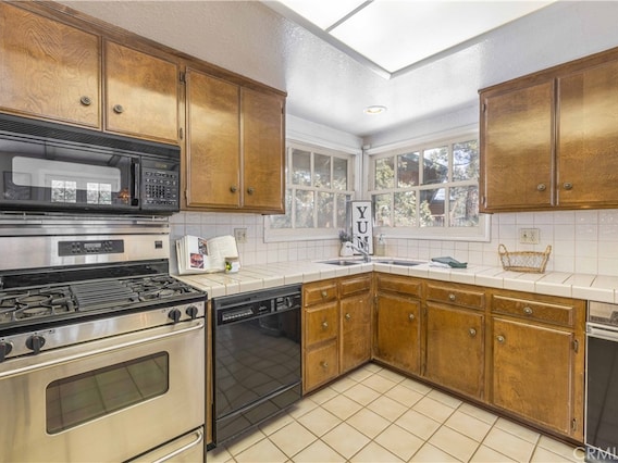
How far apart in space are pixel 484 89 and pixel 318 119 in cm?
137

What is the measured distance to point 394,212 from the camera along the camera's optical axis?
328cm

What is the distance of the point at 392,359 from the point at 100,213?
7.54 feet

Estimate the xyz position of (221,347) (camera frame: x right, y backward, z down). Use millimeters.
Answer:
(-469, -1637, 622)

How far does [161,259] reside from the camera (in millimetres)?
1922

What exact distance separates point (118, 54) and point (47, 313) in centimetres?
130

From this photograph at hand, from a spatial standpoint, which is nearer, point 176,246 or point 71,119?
point 71,119

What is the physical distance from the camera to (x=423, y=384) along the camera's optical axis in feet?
7.63

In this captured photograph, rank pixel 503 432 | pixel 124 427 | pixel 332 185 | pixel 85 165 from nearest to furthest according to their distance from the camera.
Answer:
pixel 124 427
pixel 85 165
pixel 503 432
pixel 332 185

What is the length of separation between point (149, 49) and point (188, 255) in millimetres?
1222

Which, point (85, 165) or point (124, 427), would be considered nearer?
point (124, 427)

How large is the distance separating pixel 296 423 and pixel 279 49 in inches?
88.8

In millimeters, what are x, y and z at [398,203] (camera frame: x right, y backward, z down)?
(961, -3247, -296)

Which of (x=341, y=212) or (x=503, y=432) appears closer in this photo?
(x=503, y=432)

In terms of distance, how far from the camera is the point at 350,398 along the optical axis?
2.17 m

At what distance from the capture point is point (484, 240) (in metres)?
2.55

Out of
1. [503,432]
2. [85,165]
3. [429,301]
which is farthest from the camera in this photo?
[429,301]

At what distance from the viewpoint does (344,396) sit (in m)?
2.20

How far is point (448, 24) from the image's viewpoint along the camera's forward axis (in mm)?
1517

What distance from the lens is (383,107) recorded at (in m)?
2.56

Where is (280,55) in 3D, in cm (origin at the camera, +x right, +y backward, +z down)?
(-17, -180, -104)

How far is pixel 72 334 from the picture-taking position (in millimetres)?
1151

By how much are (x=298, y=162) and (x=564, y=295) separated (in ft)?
7.43
